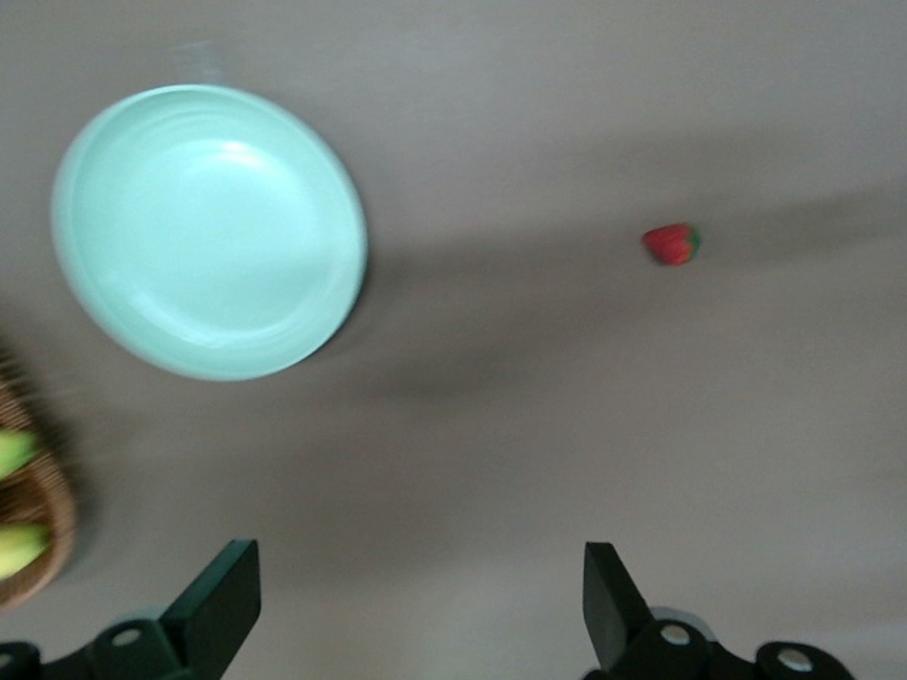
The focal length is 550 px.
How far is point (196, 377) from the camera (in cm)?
42.7
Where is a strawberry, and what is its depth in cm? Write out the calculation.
Pixel: (672, 244)
Edge pixels: (666, 225), (679, 264)
Apparent size = sqrt((679 - 666)**2 + (264 - 225)**2) = 41 px
Actual size ~ 3.0 cm
Distance from the camera = focal length * actual size / apparent size = 550 * 3.0 / 41 = 40.2 cm
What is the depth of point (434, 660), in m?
0.536
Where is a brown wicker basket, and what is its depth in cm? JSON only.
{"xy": [36, 495], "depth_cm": 43.8}
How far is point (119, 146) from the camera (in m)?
0.358
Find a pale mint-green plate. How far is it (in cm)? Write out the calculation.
Pixel: (209, 227)
Edge pixels: (54, 232), (364, 232)
Apparent size = 364 - 54 = 310 px
Actual size ~ 22.2 cm
Distance from the camera = focal length * actual size / apparent size = 550 * 22.2 / 310 = 39.4 cm
